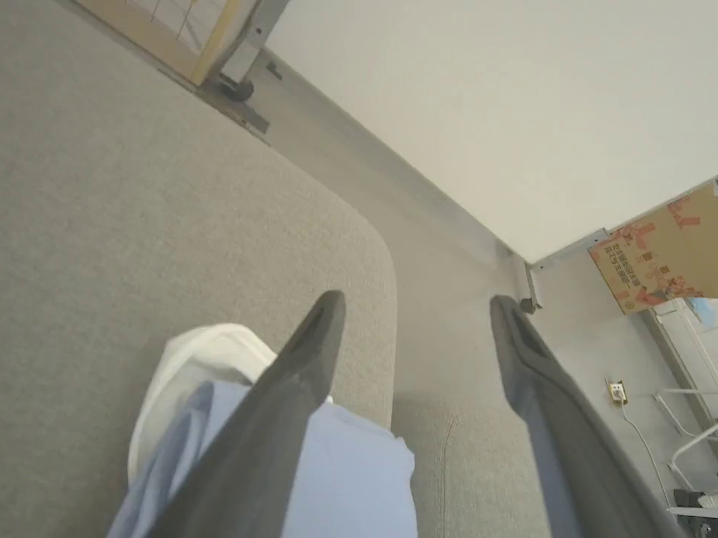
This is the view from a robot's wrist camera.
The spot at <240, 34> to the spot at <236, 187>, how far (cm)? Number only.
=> 62
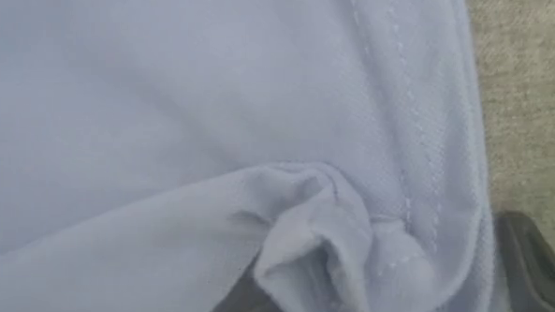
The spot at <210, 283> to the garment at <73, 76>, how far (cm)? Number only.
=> 5
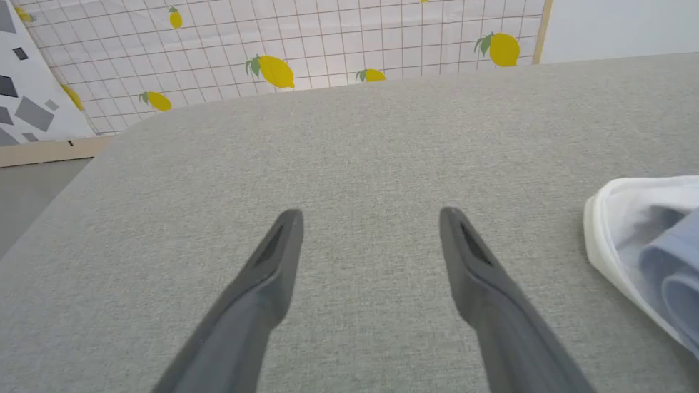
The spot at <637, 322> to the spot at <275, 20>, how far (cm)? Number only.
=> 86
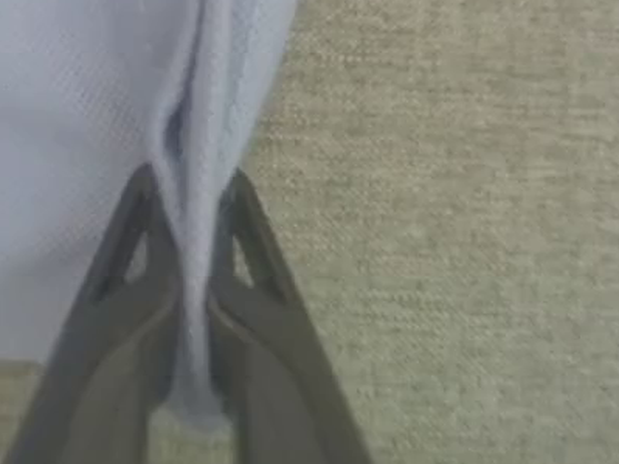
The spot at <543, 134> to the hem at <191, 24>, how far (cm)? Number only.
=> 5
